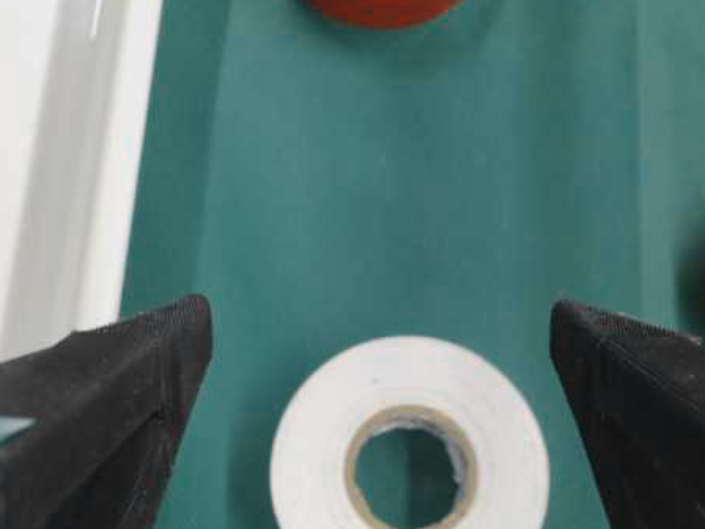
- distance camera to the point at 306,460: 10.7 inches
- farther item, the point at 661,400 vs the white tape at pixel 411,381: the white tape at pixel 411,381
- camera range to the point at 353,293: 12.1 inches
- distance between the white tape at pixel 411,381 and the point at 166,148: 4.3 inches
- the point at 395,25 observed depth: 13.2 inches
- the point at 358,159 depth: 12.7 inches
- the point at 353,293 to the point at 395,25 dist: 3.7 inches
